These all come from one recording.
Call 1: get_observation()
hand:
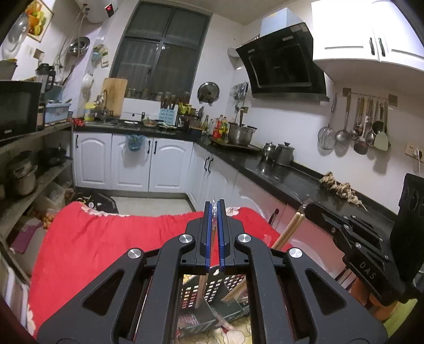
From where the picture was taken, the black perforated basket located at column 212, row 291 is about twenty-five centimetres away.
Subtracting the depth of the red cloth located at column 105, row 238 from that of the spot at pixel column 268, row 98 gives one hundred eleven centimetres.
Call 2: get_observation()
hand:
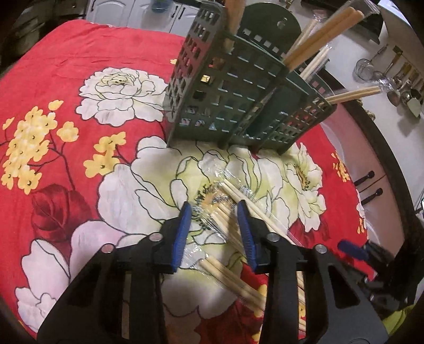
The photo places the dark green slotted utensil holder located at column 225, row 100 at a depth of twelve centimetres.
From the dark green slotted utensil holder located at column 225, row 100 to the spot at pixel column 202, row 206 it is nine centimetres.
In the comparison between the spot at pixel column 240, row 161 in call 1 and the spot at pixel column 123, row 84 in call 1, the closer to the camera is the spot at pixel column 240, row 161 in call 1.
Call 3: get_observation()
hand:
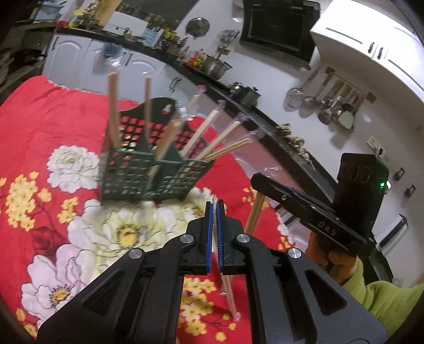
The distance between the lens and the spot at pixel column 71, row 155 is twenty-one centimetres.
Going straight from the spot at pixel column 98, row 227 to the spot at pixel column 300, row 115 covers one hundred twenty-two centimetres.
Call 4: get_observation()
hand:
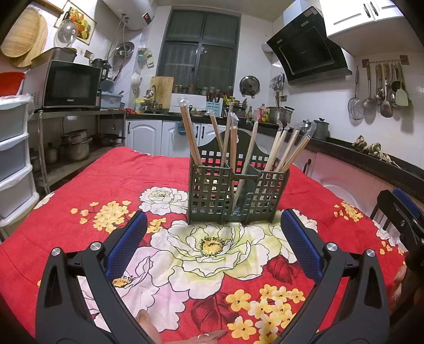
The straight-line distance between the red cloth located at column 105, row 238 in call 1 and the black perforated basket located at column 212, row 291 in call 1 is thirty-three centimetres.
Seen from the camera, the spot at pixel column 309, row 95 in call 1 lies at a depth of ninety-seven centimetres.
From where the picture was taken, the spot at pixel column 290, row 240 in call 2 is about fourteen centimetres away.
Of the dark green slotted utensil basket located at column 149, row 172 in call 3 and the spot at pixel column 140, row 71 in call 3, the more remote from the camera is the spot at pixel column 140, row 71 in call 3.
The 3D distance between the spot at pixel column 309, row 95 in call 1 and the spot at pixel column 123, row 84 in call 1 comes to one hundred ninety-seven centimetres.
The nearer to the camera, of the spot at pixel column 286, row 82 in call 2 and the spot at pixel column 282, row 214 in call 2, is the spot at pixel column 286, row 82 in call 2.
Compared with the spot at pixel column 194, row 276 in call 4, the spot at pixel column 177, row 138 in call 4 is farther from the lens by one hundred fifty-four centimetres.
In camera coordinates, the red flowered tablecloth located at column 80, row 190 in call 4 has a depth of twenty-nine centimetres.
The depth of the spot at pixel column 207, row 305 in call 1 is nineteen centimetres.
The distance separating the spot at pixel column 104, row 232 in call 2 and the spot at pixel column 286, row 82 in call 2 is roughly seventeen centimetres.
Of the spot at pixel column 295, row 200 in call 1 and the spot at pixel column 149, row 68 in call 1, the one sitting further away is the spot at pixel column 149, row 68 in call 1.
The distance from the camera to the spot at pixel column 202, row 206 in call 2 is twelve centimetres.
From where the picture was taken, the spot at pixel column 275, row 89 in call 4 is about one hundred ninety-three centimetres away.
